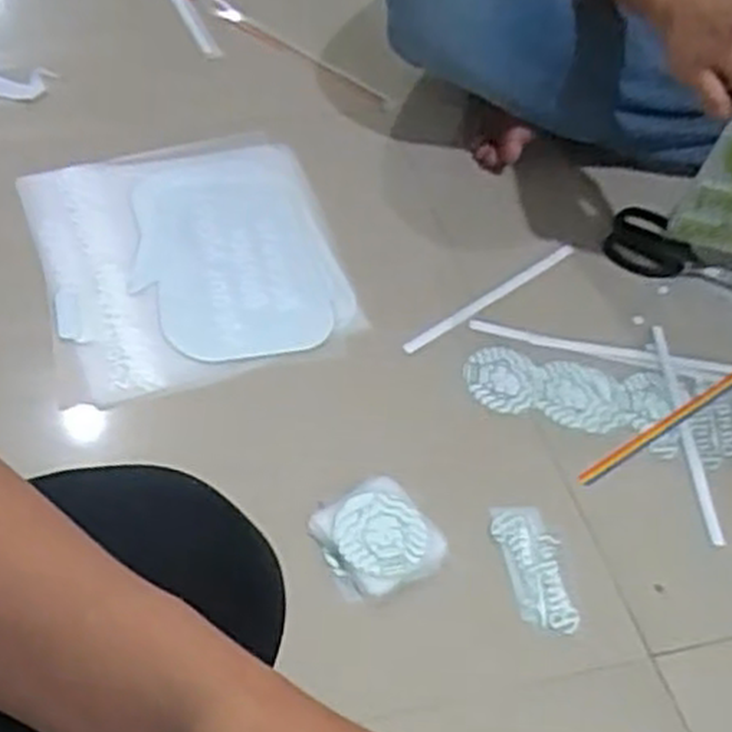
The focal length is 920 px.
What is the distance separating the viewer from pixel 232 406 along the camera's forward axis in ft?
2.449

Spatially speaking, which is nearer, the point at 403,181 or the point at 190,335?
the point at 190,335

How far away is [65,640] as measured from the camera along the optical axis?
0.256m

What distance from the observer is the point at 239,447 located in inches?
28.71

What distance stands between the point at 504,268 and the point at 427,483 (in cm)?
26.2

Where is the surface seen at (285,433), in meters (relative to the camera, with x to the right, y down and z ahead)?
(-0.067, 0.056, 0.743)

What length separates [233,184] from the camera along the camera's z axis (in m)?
0.880

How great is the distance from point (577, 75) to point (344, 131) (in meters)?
0.226

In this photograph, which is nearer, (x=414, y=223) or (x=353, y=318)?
(x=353, y=318)

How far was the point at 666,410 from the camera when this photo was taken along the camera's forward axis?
850 mm

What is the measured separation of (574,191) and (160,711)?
2.700 ft

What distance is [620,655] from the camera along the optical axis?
69.3cm

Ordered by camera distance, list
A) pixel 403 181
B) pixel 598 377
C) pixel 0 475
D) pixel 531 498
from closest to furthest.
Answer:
1. pixel 0 475
2. pixel 531 498
3. pixel 598 377
4. pixel 403 181

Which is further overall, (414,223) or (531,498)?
(414,223)

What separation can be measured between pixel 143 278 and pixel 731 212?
20.23 inches

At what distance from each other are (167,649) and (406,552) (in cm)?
45.5

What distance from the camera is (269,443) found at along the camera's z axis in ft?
2.413

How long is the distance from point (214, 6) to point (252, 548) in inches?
29.00

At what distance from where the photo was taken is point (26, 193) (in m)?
0.804

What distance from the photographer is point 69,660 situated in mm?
256

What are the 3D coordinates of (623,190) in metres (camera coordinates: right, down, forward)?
(0.240, -0.163, 0.997)

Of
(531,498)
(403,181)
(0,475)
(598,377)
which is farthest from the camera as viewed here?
(403,181)

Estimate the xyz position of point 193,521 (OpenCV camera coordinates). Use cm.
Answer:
(-8.5, 7.6, 43.6)
